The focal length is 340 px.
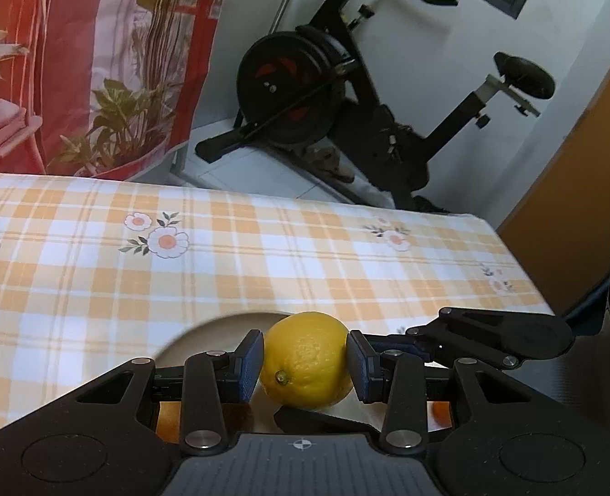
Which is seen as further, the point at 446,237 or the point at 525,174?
the point at 525,174

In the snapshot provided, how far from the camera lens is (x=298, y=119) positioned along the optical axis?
1226 mm

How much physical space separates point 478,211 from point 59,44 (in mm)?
1486

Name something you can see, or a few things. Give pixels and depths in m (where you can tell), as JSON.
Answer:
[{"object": "checked tablecloth", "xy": [82, 278], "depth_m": 0.233}, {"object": "orange", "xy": [440, 412]}, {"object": "yellow lemon", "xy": [306, 360], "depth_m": 0.138}, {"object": "exercise bike", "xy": [310, 100], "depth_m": 1.159}, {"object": "beige plate", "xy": [219, 326], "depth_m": 0.224}]

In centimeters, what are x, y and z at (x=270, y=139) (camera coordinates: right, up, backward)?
(-14.2, 44.1, -134.1)

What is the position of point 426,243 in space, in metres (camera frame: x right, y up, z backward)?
(0.162, 0.006, -0.436)

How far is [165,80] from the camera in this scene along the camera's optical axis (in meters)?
0.674

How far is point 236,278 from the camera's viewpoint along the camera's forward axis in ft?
0.959

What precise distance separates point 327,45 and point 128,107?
72.3 centimetres

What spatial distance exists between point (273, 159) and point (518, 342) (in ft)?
4.377

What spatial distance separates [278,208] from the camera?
1.258ft

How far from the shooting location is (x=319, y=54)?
1041 millimetres

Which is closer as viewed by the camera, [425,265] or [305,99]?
[425,265]

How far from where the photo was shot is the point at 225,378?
98 mm

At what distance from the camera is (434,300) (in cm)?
36.0

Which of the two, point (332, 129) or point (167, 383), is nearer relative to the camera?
point (167, 383)

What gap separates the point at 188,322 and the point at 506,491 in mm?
240

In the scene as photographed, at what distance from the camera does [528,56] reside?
916 mm
